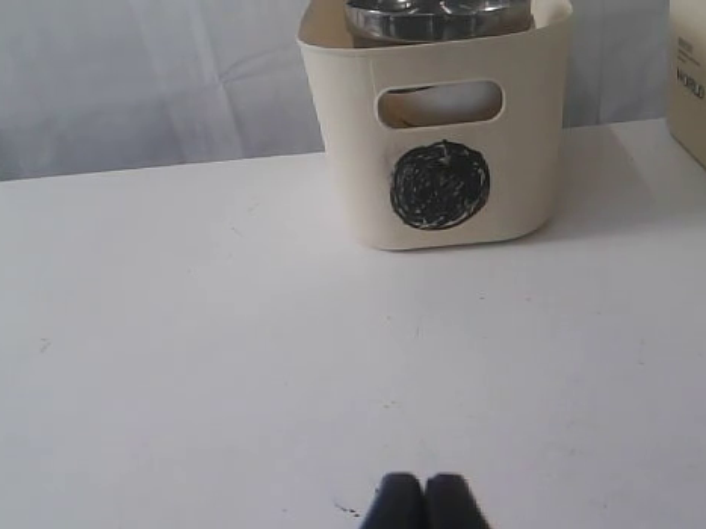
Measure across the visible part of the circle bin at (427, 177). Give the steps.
True size ≈ 15.6 cm
Edge pixels: (321, 124), (561, 124)
Size in the image = 561 - 321 = 240 px
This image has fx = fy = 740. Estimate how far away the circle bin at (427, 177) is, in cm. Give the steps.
Distance = focal length * true size / size in the image = 740 * 15.6 / 240 = 48.1 cm
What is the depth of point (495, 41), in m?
0.429
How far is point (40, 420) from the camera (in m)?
0.411
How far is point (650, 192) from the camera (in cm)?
57.6
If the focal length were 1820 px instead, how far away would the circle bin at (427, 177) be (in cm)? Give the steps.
Distance = focal length * true size / size in the image = 1820 * 15.6 / 240 = 118.3 cm
